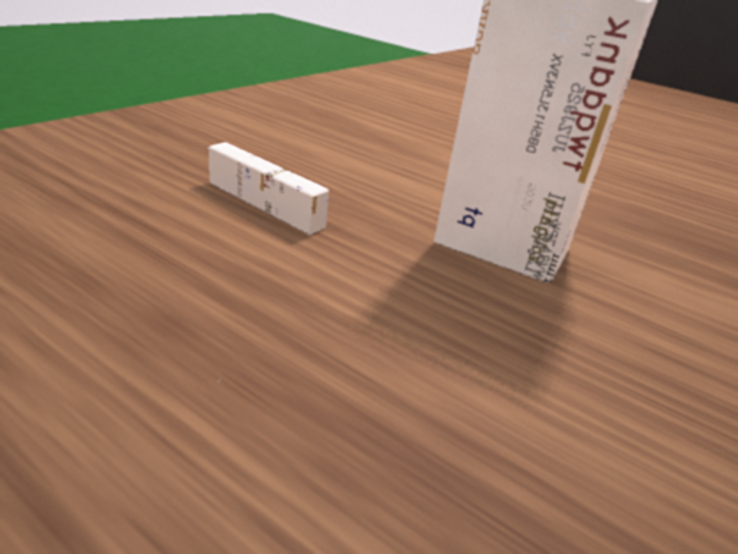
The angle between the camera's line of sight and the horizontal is 32°.
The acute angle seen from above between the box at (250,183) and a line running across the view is 39°.
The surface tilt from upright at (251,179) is 0°.
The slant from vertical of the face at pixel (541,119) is 0°.
